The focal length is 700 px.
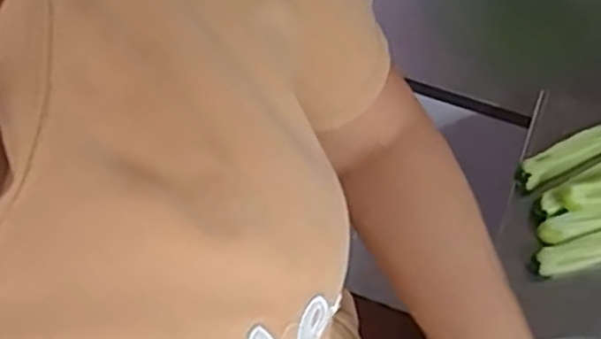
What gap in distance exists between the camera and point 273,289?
24.6cm

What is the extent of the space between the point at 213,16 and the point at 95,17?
0.04 metres

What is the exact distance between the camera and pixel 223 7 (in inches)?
9.29

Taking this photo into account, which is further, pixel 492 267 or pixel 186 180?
pixel 492 267

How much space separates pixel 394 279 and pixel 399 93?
10.9 cm

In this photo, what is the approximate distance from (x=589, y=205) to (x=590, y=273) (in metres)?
0.07

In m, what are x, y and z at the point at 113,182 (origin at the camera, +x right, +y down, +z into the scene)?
(-0.053, 0.004, 0.206)

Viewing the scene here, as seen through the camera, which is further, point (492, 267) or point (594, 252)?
point (594, 252)

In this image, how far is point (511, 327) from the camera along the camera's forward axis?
367mm

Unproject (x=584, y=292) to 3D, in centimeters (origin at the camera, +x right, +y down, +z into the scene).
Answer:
(27.5, 11.9, 65.2)

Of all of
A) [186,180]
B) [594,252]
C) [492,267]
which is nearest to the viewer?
[186,180]

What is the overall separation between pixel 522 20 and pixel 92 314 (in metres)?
1.07

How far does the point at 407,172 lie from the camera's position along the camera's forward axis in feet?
1.30

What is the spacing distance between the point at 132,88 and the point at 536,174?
568 mm

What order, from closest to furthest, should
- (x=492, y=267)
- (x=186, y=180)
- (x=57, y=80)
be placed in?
(x=57, y=80)
(x=186, y=180)
(x=492, y=267)

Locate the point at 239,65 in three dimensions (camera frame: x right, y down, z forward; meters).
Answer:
(-0.021, -0.036, 0.245)

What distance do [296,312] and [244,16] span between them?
0.11 metres

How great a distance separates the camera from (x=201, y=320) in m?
0.23

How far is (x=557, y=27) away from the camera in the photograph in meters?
1.06

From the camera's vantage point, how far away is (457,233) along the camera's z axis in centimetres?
39.1

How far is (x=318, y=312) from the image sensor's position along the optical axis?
26.5 centimetres

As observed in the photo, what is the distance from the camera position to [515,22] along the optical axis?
1.15 metres

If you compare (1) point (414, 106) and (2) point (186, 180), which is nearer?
(2) point (186, 180)
